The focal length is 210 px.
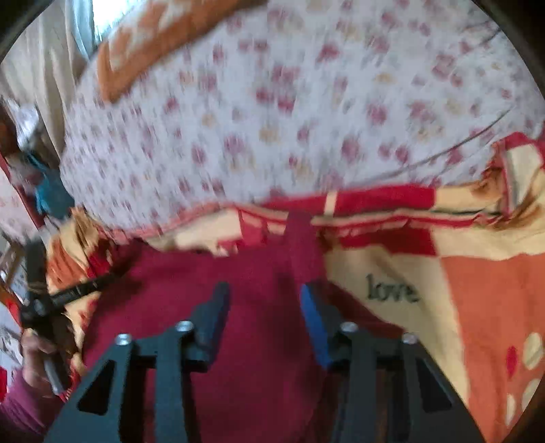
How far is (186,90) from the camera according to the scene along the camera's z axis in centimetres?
25.5

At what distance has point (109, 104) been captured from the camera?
30.6 cm

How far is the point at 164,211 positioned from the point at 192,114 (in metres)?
0.187

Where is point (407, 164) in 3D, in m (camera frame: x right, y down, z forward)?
(0.174, -0.082, 0.198)

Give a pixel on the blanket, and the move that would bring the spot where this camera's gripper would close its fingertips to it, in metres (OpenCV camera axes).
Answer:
[425, 272], offset (0.158, 0.002, 0.027)

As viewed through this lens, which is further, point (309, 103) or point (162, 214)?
point (162, 214)

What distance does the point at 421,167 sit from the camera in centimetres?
19.3

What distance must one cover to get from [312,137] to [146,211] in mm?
347

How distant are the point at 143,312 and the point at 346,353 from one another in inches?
9.30

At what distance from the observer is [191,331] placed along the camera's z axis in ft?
0.253

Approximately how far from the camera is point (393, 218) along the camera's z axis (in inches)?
8.14

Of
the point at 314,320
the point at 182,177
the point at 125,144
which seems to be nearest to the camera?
the point at 314,320

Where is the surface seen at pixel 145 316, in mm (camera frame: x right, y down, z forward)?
(-141, 100, 207)

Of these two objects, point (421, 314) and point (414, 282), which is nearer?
point (421, 314)

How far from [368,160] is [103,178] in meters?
0.595

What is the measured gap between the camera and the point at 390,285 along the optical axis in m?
0.166

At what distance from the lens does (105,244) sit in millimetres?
433

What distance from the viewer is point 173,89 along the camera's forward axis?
0.849 feet
